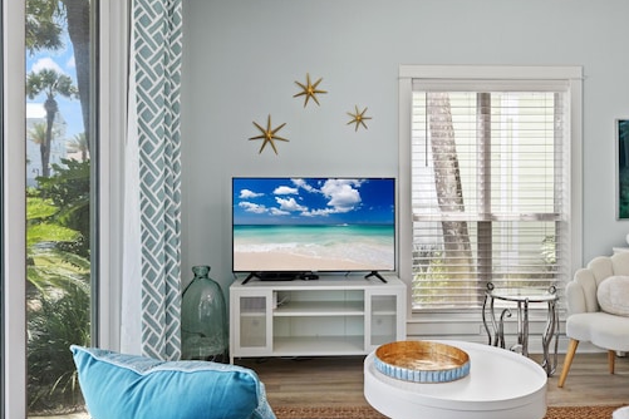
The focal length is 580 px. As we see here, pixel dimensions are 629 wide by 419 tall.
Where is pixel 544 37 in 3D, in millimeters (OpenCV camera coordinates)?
(1670, -1254, 4103)

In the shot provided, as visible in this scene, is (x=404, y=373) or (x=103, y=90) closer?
(x=404, y=373)

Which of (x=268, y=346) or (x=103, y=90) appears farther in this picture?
(x=268, y=346)

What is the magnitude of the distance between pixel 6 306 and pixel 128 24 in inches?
65.3

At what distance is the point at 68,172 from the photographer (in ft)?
8.36

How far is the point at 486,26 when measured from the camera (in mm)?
4094

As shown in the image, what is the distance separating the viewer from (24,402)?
2.08m

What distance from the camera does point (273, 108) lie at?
4109 mm

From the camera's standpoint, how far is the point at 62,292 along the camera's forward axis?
2511 millimetres

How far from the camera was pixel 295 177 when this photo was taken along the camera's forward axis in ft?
13.2

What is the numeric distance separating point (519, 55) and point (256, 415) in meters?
3.74

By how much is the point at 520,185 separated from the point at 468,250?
61 centimetres

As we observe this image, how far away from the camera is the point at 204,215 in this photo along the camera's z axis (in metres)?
4.13

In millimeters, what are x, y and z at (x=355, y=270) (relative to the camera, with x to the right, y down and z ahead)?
(282, 411, 3914)

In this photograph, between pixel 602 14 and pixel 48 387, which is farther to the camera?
pixel 602 14

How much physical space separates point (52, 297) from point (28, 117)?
749 millimetres

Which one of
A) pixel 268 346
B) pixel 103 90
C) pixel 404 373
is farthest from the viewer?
pixel 268 346

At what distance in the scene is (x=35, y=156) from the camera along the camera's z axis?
2.25 m

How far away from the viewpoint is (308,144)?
412 cm

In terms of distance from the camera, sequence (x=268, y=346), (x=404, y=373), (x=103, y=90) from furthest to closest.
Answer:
(x=268, y=346), (x=103, y=90), (x=404, y=373)

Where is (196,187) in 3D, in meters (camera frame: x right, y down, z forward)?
(-0.84, -0.16, 4.12)

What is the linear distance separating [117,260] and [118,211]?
0.81ft

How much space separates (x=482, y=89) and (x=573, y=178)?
92cm
